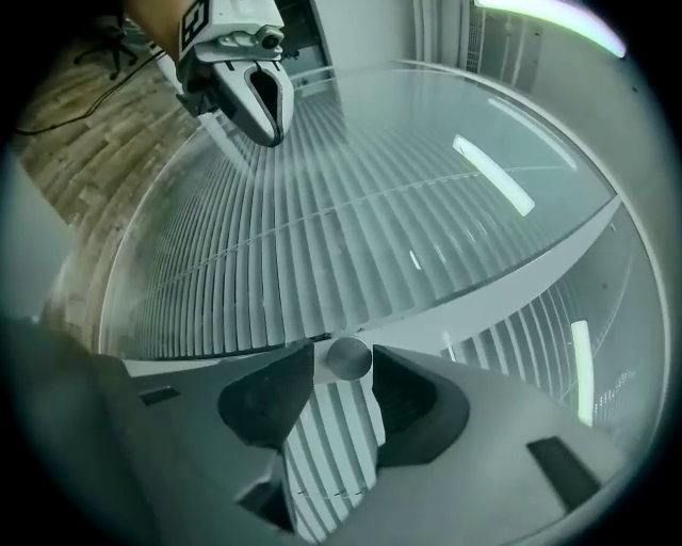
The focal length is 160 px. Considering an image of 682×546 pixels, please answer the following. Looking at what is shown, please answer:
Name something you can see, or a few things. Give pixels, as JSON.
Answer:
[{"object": "small round metal knob", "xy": [348, 358]}]

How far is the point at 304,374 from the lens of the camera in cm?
8.7
